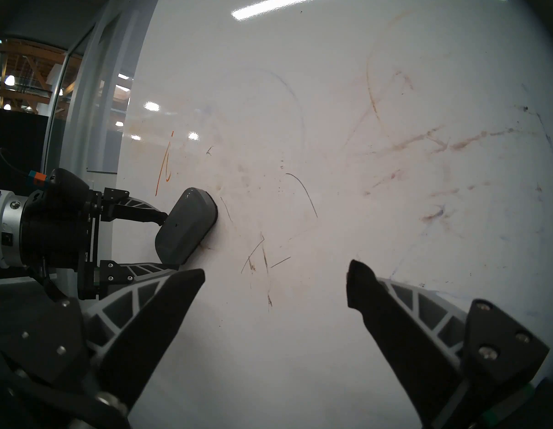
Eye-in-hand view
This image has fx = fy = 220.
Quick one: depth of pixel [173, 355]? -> 33.7 centimetres.
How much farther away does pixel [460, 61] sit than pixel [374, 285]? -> 6.9 centimetres.
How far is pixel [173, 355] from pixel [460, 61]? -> 53.1 centimetres.
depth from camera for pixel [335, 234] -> 21.4 centimetres.
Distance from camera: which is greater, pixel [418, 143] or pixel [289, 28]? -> Pixel [289, 28].
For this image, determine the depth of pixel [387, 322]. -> 7.8 centimetres.
